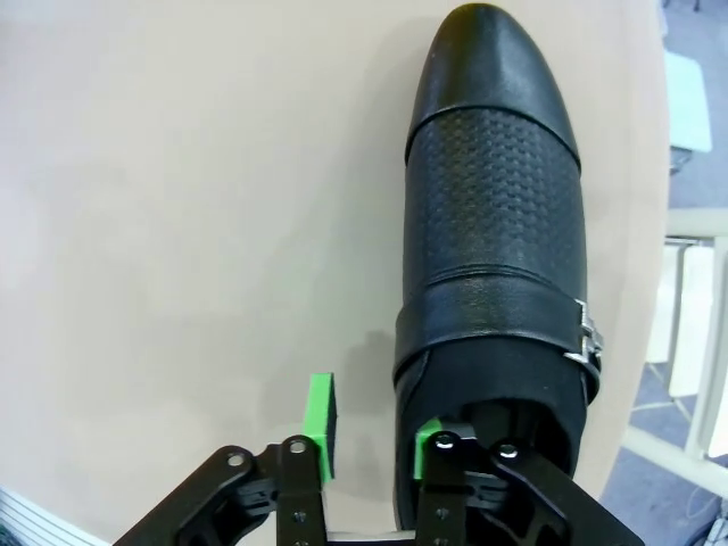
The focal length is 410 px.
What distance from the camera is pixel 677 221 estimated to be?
50.2 cm

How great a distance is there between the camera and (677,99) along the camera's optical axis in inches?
22.65

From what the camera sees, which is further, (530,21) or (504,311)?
(530,21)

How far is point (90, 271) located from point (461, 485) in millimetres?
247

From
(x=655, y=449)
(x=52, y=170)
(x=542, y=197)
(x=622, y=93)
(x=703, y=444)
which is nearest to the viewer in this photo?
(x=542, y=197)

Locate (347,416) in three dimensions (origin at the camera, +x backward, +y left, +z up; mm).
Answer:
(-219, 9, -75)

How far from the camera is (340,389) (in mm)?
218

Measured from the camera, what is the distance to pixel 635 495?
110.9cm

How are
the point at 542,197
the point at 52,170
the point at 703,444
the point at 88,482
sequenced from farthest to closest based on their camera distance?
the point at 703,444, the point at 88,482, the point at 52,170, the point at 542,197

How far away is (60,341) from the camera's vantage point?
0.234 m

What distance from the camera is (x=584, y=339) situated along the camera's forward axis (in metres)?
0.123

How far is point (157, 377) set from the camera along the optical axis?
22.8 cm

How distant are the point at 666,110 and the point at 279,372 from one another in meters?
0.273

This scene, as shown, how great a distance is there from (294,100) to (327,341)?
129 millimetres

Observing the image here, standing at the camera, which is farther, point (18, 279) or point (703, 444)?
point (703, 444)

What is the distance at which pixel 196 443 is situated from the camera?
0.758 feet

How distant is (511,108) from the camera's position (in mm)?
151

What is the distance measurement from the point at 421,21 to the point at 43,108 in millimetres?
266

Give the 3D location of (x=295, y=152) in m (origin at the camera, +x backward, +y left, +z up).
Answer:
(-0.206, 0.036, 0.066)

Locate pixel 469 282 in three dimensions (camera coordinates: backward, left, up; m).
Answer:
(-0.129, -0.033, -0.001)

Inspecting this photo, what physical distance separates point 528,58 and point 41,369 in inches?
14.56

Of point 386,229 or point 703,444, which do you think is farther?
point 703,444

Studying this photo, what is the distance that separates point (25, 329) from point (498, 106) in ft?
1.119
